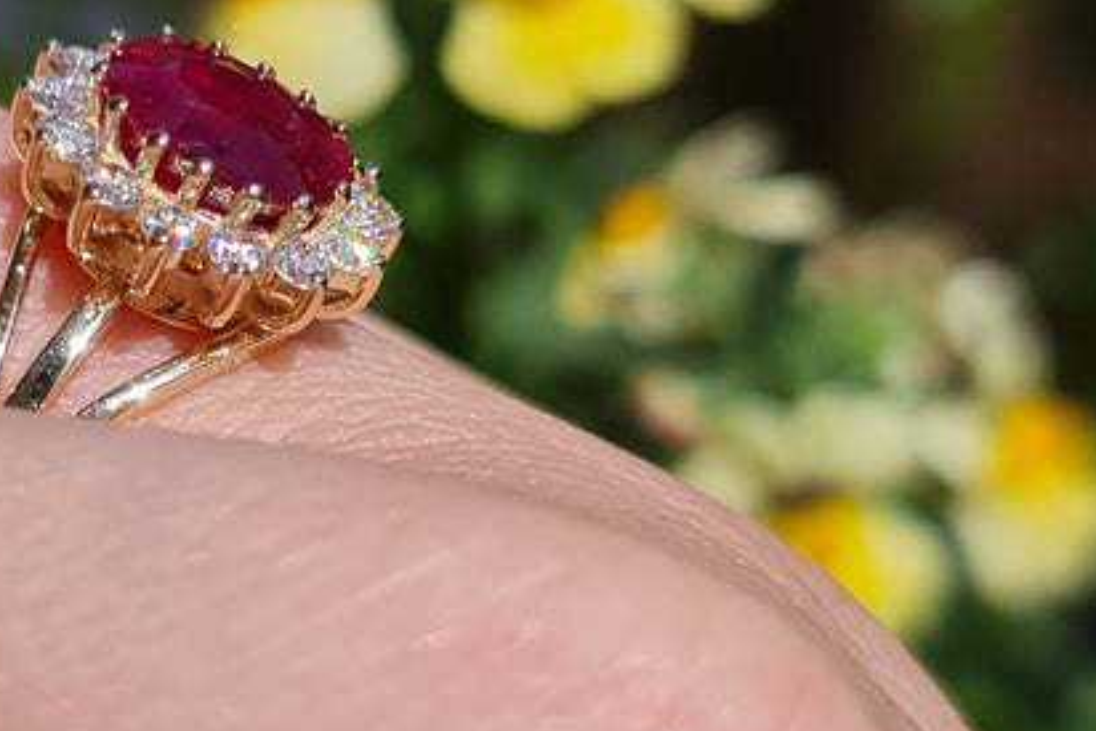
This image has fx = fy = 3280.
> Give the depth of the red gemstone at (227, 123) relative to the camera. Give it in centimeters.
approx. 10.1 cm
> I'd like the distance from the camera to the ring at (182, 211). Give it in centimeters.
approx. 9.7 cm
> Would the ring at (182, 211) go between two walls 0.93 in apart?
yes
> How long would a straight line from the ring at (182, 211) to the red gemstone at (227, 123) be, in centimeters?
approx. 0.5 cm
